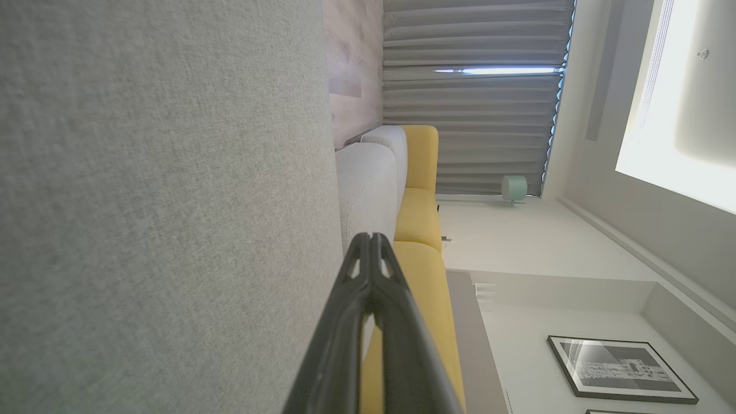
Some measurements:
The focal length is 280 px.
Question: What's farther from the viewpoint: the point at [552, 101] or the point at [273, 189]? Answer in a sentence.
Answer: Between the point at [552, 101] and the point at [273, 189], the more distant from the lens is the point at [552, 101].

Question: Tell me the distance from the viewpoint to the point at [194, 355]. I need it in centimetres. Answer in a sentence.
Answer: The estimated depth of the point at [194, 355] from the camera is 14.8 centimeters.

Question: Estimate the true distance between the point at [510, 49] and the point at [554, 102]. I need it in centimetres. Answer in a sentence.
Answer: As the crow flies, the point at [510, 49] to the point at [554, 102] is 78.3 centimeters.

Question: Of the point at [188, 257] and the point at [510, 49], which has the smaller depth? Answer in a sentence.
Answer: Between the point at [188, 257] and the point at [510, 49], the lens is nearest to the point at [188, 257].

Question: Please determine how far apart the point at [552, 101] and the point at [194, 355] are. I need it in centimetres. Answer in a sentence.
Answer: The segment joining the point at [552, 101] and the point at [194, 355] has a length of 398.6 centimeters.

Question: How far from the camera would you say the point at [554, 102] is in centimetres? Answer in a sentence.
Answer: The point at [554, 102] appears at a camera distance of 314.5 centimeters.

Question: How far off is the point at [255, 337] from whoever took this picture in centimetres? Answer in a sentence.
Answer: Seen from the camera, the point at [255, 337] lies at a depth of 20.0 centimeters.

